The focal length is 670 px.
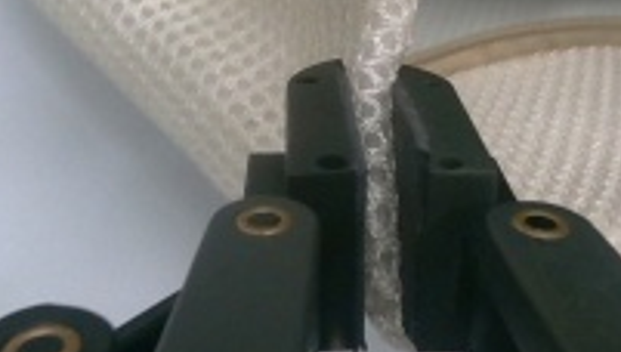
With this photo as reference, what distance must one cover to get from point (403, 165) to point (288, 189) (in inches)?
0.78

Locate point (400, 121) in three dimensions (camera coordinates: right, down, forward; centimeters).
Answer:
(1.3, -0.8, 9.8)

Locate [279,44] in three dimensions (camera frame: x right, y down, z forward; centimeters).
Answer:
(-0.6, -2.6, 12.9)

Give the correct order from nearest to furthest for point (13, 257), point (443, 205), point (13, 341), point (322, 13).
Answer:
point (13, 341), point (443, 205), point (322, 13), point (13, 257)

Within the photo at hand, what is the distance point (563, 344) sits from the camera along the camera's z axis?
58mm

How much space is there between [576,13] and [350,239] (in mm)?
176

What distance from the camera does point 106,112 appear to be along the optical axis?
183 mm

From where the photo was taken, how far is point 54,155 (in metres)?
0.174

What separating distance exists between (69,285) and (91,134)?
0.142 ft

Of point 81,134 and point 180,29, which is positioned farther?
point 81,134

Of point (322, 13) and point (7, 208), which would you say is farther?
point (7, 208)

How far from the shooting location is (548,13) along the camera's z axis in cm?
22.4

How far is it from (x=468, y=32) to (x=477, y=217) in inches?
5.76

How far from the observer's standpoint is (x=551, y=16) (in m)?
0.223

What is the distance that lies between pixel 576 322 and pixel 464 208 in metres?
0.024

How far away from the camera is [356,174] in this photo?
3.27 inches

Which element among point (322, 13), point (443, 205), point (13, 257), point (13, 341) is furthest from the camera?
point (13, 257)

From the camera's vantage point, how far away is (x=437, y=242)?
0.275 ft

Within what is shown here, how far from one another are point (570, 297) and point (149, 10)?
105 mm

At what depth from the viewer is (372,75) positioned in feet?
0.350

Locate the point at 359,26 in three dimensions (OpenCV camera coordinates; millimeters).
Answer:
(8, -25, 111)

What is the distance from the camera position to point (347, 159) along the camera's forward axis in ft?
0.278

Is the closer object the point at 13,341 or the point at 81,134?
the point at 13,341
